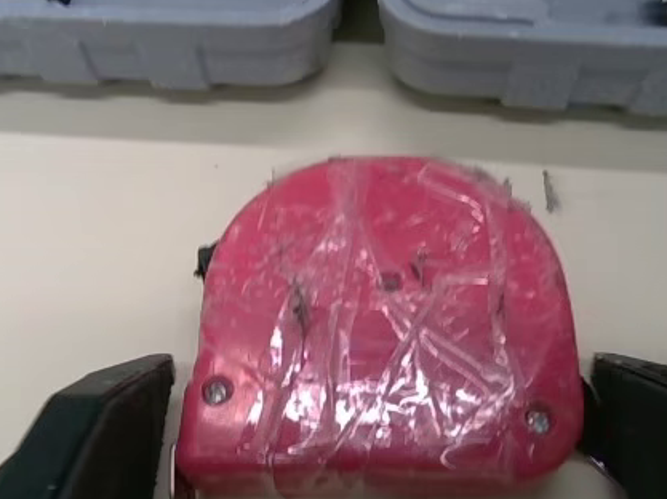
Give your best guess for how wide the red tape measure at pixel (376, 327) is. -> Just about 53 mm.
